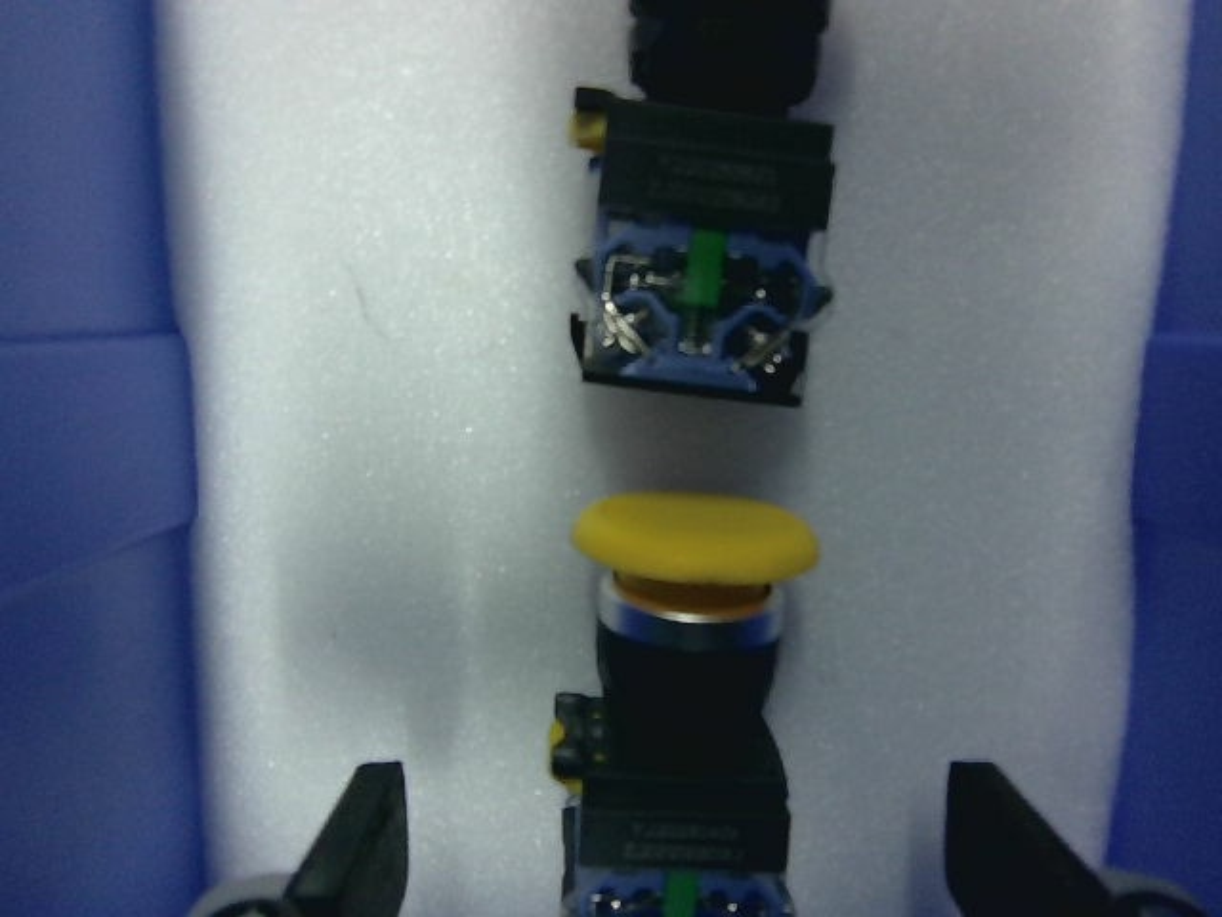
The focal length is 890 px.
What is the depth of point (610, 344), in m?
0.127
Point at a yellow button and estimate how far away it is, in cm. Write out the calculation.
Pixel: (707, 539)
Opposite edges: (573, 538), (816, 538)
Size in the image = 816 - 573 = 243 px
Physical size ≈ 4.1 cm
Depth = focal length × physical size / size in the image = 890 × 4.1 / 243 = 15.0 cm
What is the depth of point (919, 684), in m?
0.165
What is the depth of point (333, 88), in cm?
14.8
